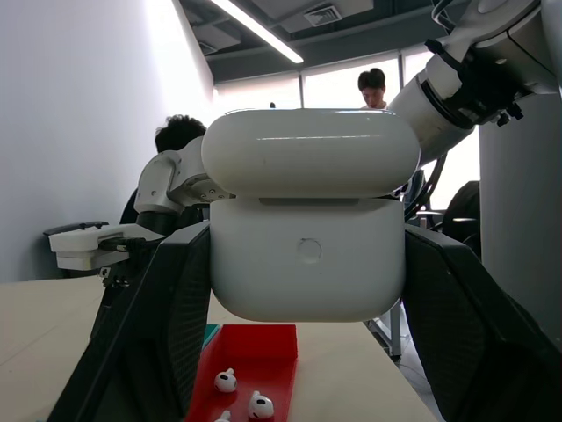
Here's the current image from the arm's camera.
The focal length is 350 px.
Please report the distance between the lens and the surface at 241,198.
8.9 cm.
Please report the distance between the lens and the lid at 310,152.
7.7 cm.
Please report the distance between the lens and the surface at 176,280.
6.8 cm.
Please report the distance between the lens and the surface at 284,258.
8.6 cm.
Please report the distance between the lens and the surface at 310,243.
8.6 cm.
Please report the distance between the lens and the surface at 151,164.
35.2 cm.
